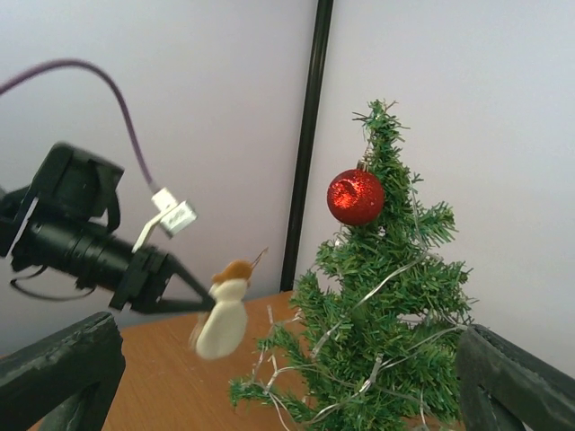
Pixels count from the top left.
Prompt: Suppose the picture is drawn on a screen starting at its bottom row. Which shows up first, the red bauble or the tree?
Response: the tree

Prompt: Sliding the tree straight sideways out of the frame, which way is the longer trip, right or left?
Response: left

